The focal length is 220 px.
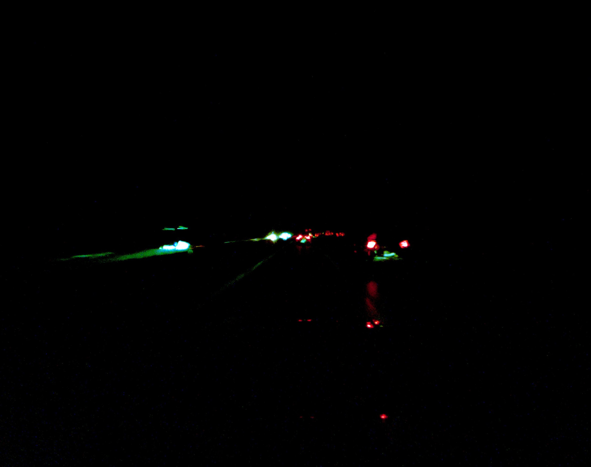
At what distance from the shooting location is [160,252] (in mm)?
8217

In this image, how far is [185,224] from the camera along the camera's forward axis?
3161cm

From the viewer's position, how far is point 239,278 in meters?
7.94

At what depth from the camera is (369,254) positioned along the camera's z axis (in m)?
8.50

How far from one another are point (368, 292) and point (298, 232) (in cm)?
2314

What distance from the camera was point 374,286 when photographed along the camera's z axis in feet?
21.2

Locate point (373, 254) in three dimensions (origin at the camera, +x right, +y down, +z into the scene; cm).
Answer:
(281, 85, 845)

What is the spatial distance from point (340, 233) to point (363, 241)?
62528 mm

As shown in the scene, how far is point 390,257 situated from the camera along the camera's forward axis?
8142mm

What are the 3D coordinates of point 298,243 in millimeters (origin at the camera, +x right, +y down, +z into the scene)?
(-208, 1503, 28900)

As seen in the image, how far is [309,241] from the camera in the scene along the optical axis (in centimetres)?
2891

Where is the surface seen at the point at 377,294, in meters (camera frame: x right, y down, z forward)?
(2.01, 1.59, 5.72)

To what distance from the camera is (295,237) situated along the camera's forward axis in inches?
1138

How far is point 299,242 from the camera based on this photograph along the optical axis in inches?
1138
